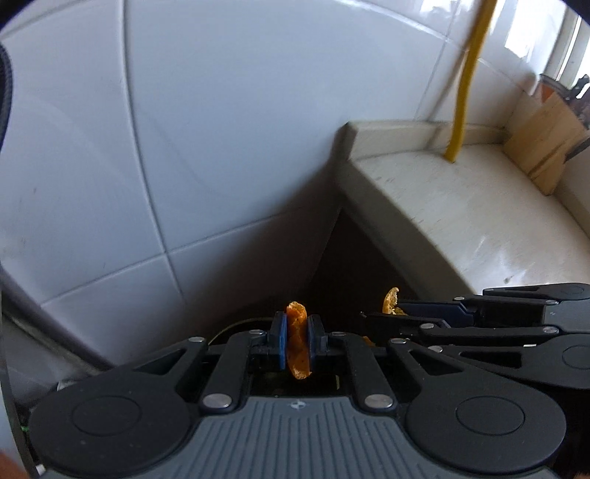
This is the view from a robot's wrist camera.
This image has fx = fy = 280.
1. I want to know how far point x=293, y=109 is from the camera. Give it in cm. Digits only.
22.9
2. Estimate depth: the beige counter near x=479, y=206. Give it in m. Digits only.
0.295
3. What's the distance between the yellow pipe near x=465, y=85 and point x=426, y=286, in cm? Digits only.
29.3
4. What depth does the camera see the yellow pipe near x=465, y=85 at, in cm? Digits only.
27.9
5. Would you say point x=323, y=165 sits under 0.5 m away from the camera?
Yes.
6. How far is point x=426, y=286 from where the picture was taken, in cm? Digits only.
25.3
